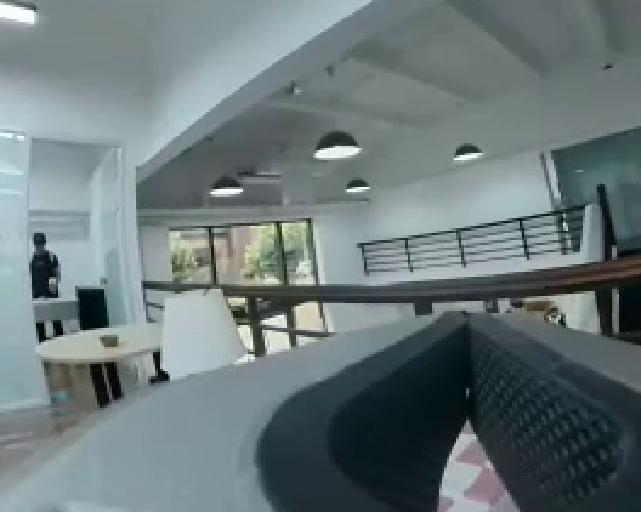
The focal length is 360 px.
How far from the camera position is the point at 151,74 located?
3.69 meters

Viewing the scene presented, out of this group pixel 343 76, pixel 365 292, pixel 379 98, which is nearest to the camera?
pixel 365 292

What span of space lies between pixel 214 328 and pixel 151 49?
153.93 inches

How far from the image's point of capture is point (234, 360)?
92.6 cm

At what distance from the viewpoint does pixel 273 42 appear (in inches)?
74.31

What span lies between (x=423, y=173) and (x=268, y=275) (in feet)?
13.70

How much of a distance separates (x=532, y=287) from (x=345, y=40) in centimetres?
142.3

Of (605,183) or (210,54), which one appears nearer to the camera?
(210,54)

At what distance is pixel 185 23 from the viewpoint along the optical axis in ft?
9.60

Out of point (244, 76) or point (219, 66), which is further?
point (219, 66)

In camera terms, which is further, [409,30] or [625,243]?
[625,243]

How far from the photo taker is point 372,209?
9.24 m

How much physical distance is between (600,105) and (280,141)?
6536 millimetres

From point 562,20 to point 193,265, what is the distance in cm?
790.4

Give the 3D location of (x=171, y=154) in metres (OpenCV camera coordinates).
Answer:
(-1.449, -0.882, 3.551)

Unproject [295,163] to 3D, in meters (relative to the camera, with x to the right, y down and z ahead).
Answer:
(-0.544, -1.755, 7.293)

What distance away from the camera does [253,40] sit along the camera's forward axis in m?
2.06

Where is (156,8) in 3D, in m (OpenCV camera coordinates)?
(-1.793, -2.224, 3.194)

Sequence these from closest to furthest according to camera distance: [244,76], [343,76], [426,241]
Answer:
[244,76]
[343,76]
[426,241]

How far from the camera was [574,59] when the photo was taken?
4.74 meters

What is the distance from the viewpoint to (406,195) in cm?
845.6

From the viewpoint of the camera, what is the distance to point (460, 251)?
7.78 metres

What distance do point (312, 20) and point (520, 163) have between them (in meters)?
6.31
